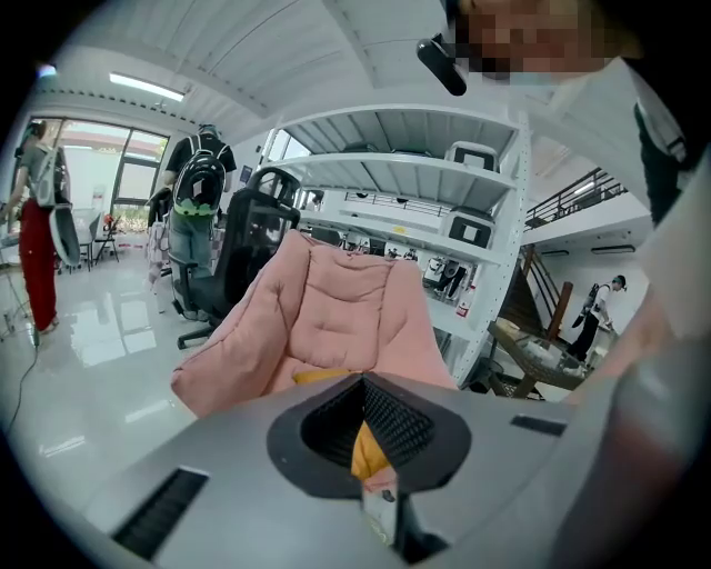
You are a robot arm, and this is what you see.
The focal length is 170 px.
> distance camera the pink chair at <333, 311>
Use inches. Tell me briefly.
Depth: 27.0 inches.
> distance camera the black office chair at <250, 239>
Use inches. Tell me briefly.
Depth: 27.8 inches.
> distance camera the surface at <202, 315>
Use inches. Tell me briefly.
Depth: 44.0 inches.
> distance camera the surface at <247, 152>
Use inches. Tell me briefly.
Depth: 123.7 inches.
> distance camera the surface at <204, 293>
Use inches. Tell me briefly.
Depth: 27.3 inches.
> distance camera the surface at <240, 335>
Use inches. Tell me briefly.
Depth: 13.4 inches.
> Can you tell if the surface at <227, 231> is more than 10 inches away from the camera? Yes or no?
yes
